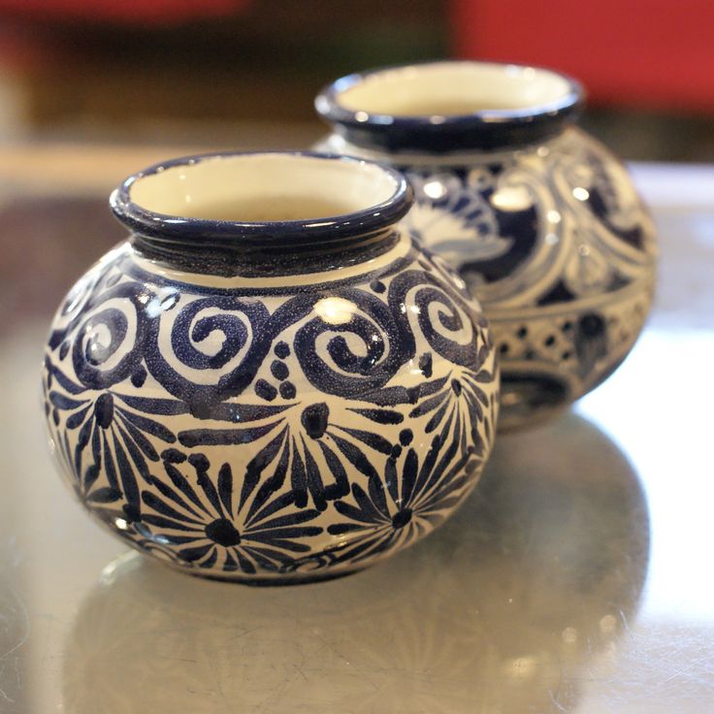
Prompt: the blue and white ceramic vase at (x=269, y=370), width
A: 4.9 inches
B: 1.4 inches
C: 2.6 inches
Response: A

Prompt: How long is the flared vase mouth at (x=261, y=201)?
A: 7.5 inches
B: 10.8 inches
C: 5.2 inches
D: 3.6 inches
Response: D

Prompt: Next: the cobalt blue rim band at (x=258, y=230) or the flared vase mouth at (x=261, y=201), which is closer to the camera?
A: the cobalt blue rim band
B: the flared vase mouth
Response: A

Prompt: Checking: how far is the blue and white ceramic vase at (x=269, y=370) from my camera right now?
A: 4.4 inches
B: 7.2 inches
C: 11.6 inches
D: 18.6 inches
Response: D

